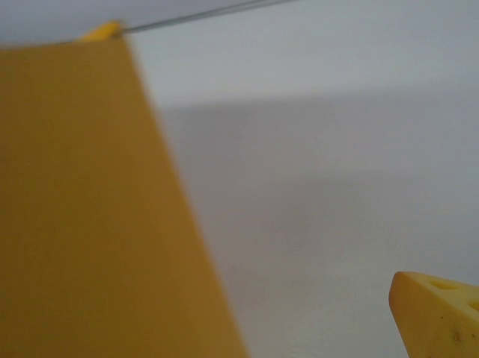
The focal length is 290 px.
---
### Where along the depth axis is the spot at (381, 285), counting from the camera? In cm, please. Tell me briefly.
Looks like 22.0 cm.

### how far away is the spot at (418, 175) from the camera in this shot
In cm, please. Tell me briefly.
Somewhere near 25.4 cm.

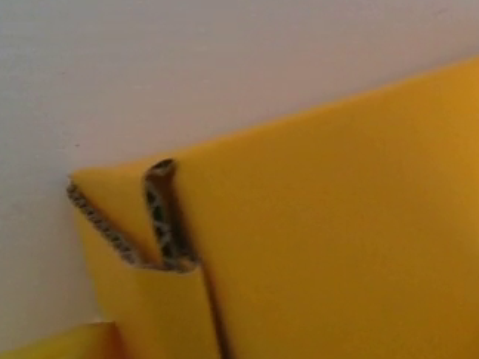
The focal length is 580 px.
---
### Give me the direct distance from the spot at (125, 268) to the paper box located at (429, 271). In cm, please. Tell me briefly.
Best guess: 4.4 cm.

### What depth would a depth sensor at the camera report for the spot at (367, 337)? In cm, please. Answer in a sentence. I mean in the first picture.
The spot at (367, 337) sits about 20.6 cm away.

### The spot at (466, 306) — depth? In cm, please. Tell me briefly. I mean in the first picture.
6.9 cm from the camera.

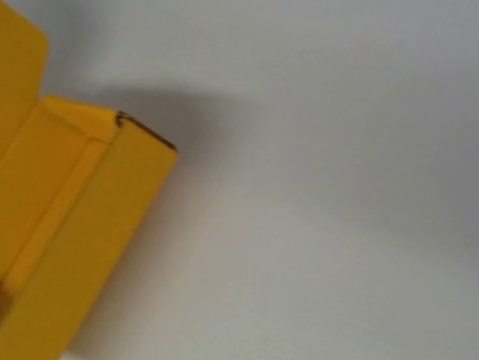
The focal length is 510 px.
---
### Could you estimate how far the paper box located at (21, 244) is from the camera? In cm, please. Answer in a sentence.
The paper box located at (21, 244) sits about 34.4 cm away.

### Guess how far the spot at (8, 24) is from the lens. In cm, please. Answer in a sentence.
The spot at (8, 24) sits about 31.2 cm away.

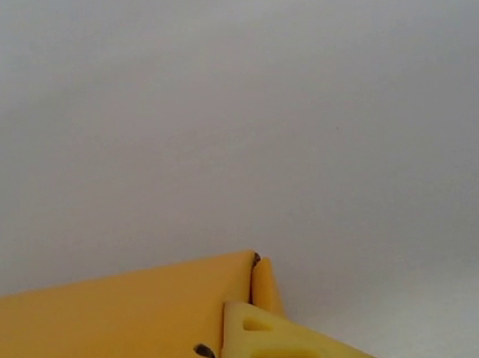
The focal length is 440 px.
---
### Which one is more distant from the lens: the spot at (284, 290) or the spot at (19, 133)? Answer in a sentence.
The spot at (19, 133), it's more distant.

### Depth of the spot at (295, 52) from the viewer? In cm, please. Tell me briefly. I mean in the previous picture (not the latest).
32.6 cm from the camera.

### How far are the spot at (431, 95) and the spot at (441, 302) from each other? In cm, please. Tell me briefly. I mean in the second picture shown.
About 3.2 cm.

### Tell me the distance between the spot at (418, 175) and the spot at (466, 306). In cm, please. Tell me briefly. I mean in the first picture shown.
Approximately 21.3 cm.

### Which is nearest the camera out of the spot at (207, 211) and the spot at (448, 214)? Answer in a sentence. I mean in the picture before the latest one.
The closer one is the spot at (448, 214).

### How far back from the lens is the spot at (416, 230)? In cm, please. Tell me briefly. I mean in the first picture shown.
23.3 cm, roughly.

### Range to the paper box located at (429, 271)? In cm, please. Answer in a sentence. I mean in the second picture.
It's about 8.6 cm away.

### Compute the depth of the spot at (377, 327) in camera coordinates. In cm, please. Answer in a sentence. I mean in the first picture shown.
It's roughly 20.8 cm from the lens.

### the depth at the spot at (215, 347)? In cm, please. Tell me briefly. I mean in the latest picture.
Estimated at 7.4 cm.

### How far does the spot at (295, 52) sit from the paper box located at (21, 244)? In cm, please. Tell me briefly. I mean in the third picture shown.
Looks like 21.9 cm.

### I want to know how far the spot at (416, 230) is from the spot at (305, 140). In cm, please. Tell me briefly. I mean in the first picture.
Somewhere around 13.0 cm.

